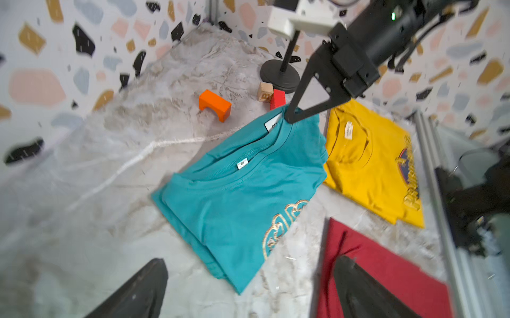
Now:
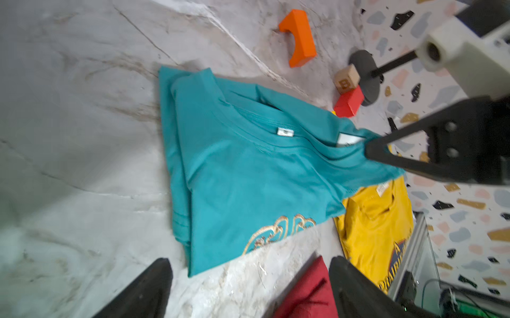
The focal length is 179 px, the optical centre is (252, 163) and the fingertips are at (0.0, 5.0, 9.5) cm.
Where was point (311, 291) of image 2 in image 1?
[338, 246]
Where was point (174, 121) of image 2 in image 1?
[174, 216]
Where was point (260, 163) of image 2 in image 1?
[237, 196]
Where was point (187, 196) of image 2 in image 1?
[206, 250]
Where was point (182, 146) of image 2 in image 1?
[186, 225]
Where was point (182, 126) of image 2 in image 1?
[179, 215]
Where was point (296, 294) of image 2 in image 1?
[328, 256]
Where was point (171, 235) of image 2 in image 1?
[213, 277]
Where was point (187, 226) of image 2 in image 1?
[217, 266]
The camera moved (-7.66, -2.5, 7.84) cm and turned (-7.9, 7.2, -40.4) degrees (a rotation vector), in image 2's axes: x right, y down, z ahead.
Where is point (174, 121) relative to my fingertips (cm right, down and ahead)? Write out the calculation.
Match in image 1: (174, 216)
Lens distortion: small, but non-square pixels can throw off triangulation
Depth: about 15.9 cm
Right of the camera: about -6.9 cm
Down from the camera: about -3.5 cm
Offset = (right, down, depth) - fingertips = (-6.9, -3.5, 15.9) - (0.0, 5.0, 9.5) = (-6.9, -8.5, 6.4) cm
Would closing now pinch that exact spot? no
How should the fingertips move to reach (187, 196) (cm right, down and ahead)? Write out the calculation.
Match in image 1: (206, 250)
Lens distortion: small, but non-square pixels can throw off triangulation
Depth: about 15.6 cm
Right of the camera: about -5.7 cm
Down from the camera: about 2.7 cm
Offset = (right, down, depth) - fingertips = (-5.7, 2.7, 15.6) - (0.0, 5.0, 9.5) = (-5.7, -2.3, 6.1) cm
Would closing now pinch that exact spot? no
